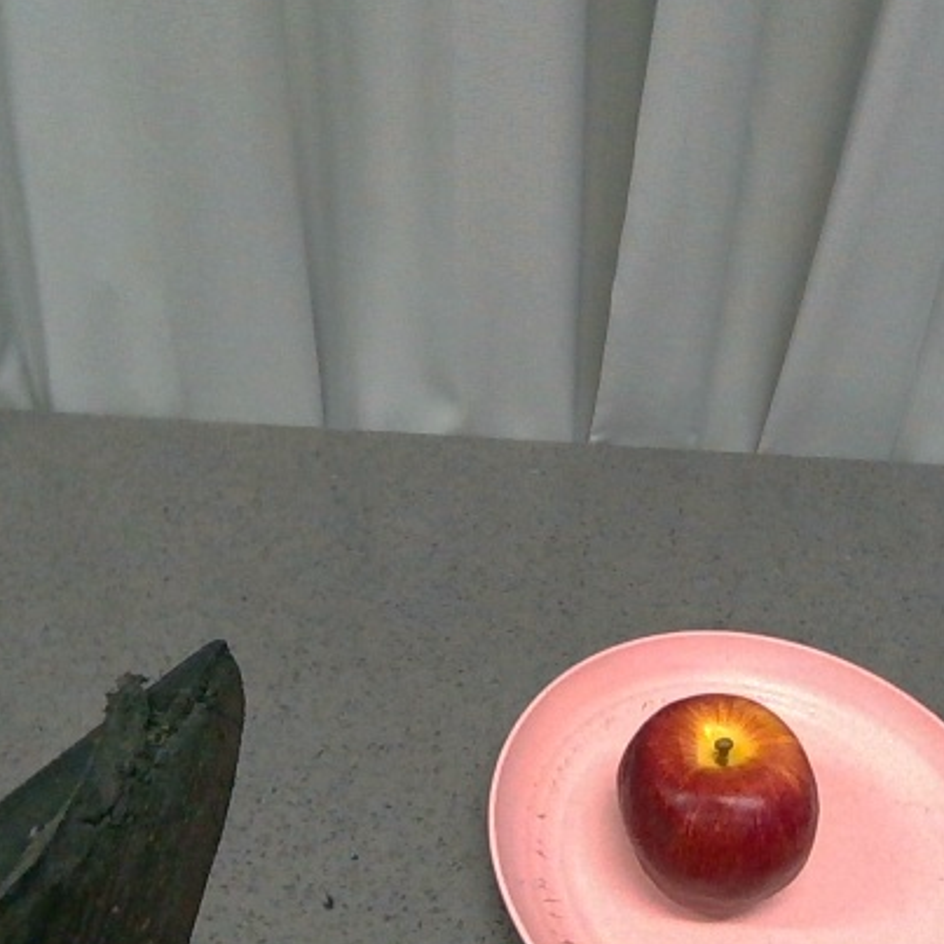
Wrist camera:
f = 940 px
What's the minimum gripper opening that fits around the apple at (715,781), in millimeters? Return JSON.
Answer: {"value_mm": 74}
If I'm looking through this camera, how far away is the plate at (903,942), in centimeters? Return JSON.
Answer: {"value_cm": 37.1}
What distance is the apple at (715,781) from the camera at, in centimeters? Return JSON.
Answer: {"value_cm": 34.8}
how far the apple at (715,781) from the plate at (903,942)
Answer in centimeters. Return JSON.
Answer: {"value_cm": 11.0}
